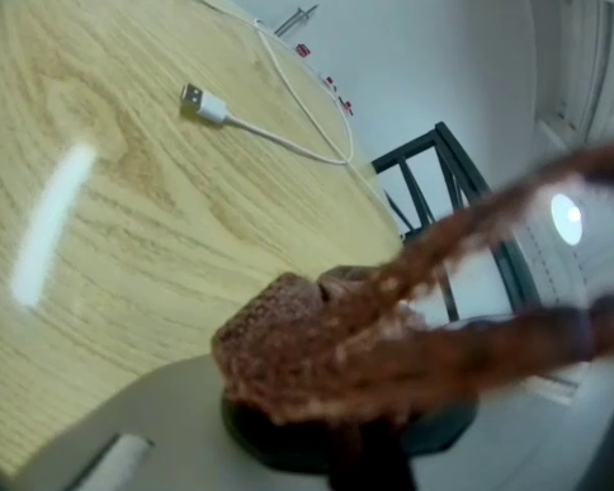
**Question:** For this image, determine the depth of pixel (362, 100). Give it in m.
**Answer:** about 1.368 meters

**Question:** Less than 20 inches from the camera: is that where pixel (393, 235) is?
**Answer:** yes

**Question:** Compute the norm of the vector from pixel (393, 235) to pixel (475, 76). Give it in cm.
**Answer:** about 204.3 centimeters

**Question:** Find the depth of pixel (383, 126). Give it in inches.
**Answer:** about 60.7 inches

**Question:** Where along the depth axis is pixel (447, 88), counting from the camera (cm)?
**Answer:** about 108.5 centimeters

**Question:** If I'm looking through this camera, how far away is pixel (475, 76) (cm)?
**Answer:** about 89.9 centimeters

